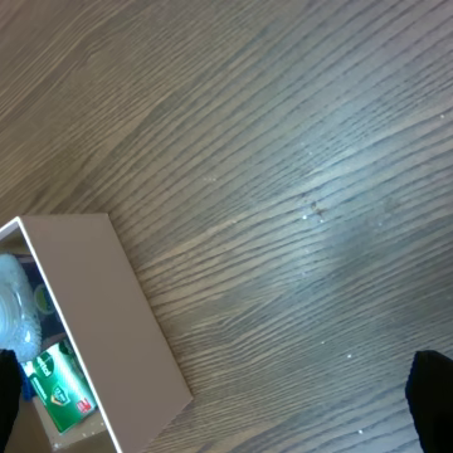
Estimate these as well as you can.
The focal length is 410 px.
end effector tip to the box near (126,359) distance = 23.3 centimetres
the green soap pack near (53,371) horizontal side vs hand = Left
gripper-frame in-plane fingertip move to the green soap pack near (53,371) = Left: 14.9 centimetres and down: 21.7 centimetres
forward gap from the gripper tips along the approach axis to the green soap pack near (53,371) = 22.2 centimetres
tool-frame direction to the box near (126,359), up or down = Down
